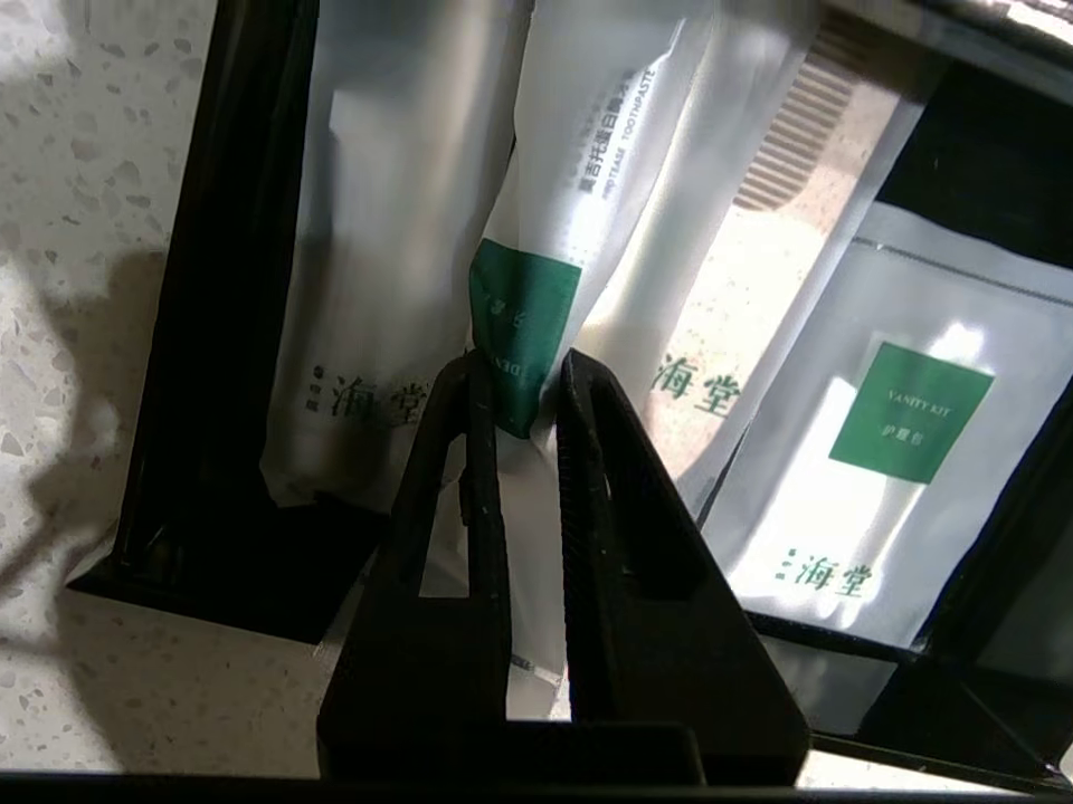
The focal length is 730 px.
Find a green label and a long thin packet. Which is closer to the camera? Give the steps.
Green label: pixel (899, 446), depth ≈ 16.5 cm
Long thin packet: pixel (573, 169), depth ≈ 11.4 cm
Compare the depths: 11.4 < 16.5
Closer: long thin packet
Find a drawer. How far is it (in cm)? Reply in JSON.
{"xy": [217, 278], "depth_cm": 13.3}
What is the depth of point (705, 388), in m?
0.160
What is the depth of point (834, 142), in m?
0.144
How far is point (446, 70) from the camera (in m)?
0.128
